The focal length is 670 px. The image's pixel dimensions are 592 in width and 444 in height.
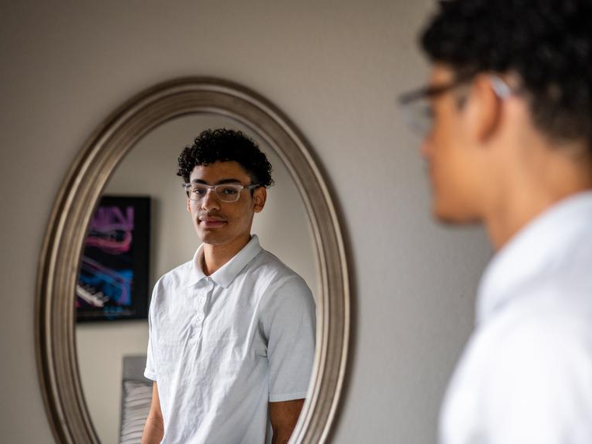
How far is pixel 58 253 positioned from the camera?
4.55 ft

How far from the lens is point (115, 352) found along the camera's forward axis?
4.61 feet

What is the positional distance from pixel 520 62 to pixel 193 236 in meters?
0.93

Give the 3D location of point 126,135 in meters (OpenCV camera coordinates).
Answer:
(-0.36, -0.19, 1.44)

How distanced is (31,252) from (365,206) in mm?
746

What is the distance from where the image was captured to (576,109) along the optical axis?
660 mm

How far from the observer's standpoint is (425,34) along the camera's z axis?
0.74 meters

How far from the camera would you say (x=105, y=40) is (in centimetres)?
145

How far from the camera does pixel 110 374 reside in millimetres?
1394

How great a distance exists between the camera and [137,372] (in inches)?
55.4

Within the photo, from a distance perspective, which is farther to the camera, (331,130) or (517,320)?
(331,130)

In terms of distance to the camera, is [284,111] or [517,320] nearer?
[517,320]

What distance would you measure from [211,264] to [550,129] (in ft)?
3.08

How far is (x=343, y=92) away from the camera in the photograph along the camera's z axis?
1.58 m

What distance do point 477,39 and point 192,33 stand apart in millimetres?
954

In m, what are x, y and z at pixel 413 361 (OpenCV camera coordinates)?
(0.28, 0.33, 1.59)

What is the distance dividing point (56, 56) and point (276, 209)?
569 millimetres

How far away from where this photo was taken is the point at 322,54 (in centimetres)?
157

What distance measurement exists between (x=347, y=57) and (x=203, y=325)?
0.70m

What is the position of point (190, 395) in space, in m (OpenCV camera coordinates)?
(-0.22, 0.37, 1.43)
